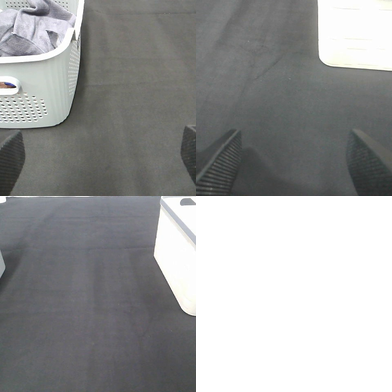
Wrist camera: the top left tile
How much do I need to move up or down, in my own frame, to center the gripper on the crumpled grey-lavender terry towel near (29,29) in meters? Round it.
up: 0.03

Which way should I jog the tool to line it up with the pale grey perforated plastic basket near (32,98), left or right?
left

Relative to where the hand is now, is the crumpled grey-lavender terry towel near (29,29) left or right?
left

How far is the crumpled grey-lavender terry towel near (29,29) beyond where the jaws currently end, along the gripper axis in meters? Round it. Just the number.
0.41

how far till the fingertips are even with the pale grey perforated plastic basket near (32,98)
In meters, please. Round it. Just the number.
0.19

